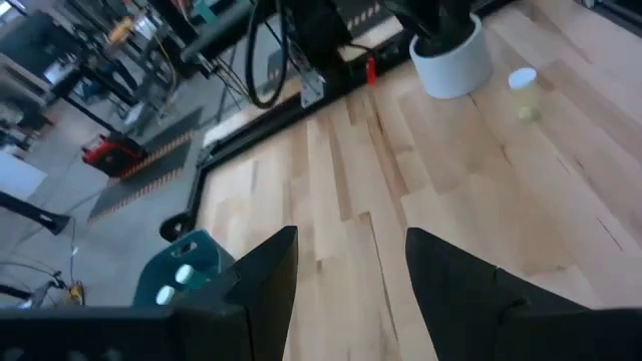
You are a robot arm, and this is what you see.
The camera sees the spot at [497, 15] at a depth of 51.4 cm.
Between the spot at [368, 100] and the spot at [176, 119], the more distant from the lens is the spot at [176, 119].
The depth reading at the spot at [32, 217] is 334.7 cm.
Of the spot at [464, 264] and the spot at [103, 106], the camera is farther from the spot at [103, 106].
